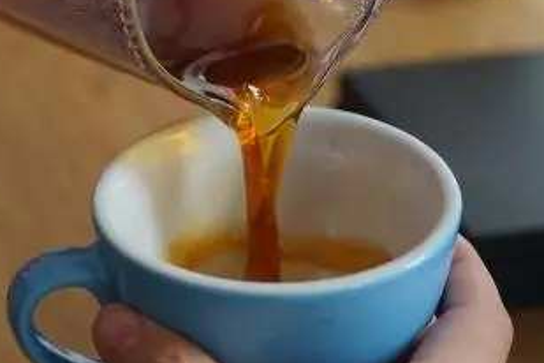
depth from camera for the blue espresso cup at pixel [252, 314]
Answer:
Roughly 619 mm.
